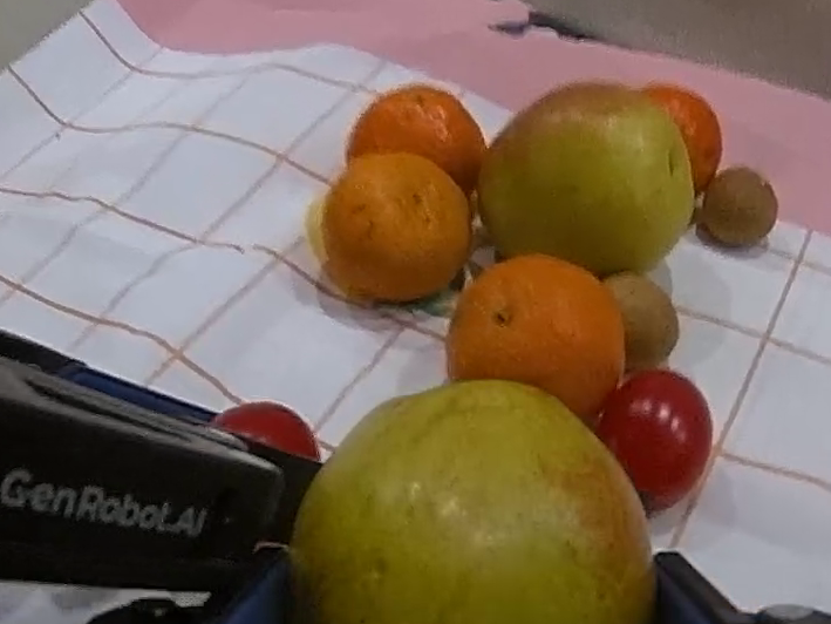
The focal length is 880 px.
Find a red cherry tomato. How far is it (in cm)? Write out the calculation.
Position in the image: (658, 424)
Opposite edges: (627, 379), (695, 483)
Size in the image = sqrt((695 - 627)**2 + (483 - 379)**2) = 124 px
Real size ~ 3.1 cm
Distance from the camera = focal length * real size / size in the image = 880 * 3.1 / 124 = 22.0 cm
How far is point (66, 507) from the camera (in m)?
0.09
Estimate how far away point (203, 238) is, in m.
0.29
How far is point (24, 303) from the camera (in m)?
0.28
